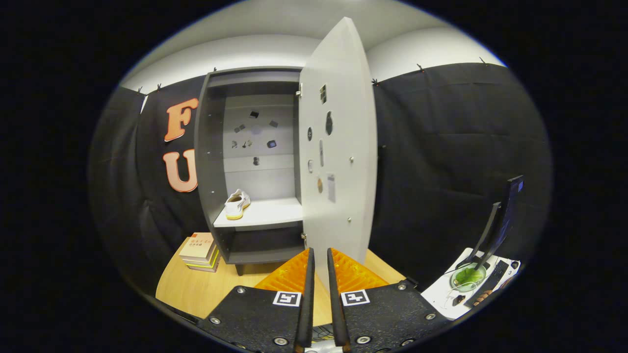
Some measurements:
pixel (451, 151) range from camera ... 0.659 meters
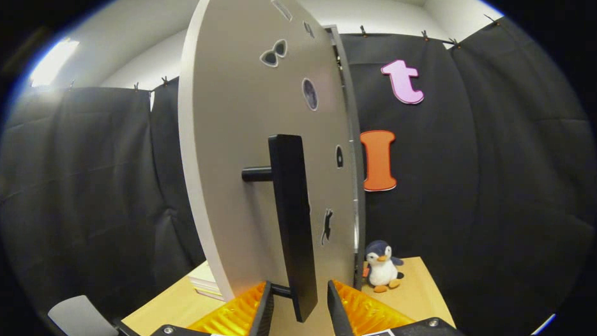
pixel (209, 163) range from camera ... 0.111 meters
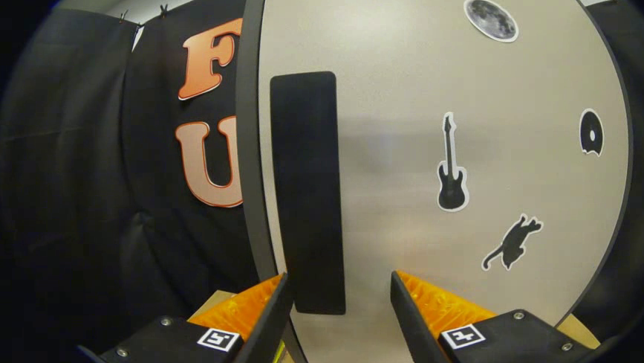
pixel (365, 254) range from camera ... 0.131 meters
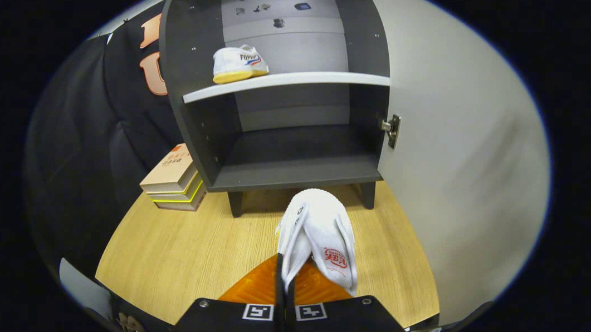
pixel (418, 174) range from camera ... 0.194 meters
